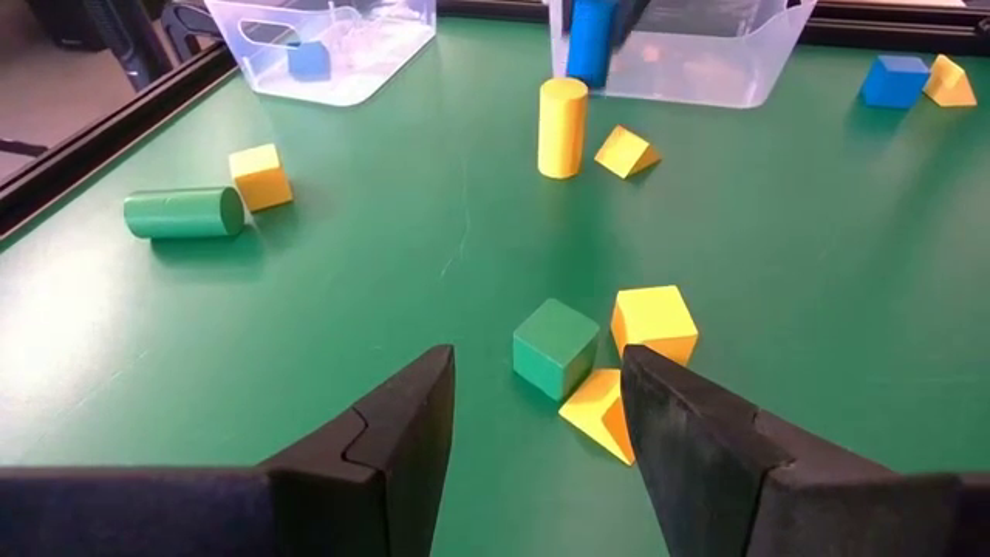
1. my fingertips and the yellow wedge: how far apart?
Options: 4.6 inches | 8.3 inches | 15.1 inches | 27.5 inches
4.6 inches
2. In this image, is the green cube at (556,344) less than 3 inches from the tips of the fingers?
Options: No | Yes
No
3. Check whether the yellow cube at (653,324) sits less than 3 inches away from the jaw tips.
Options: Yes | No
No
4. How far across, left or right, is the green cylinder from the jaws?
Options: right: 8.2 inches | left: 8.2 inches
left: 8.2 inches
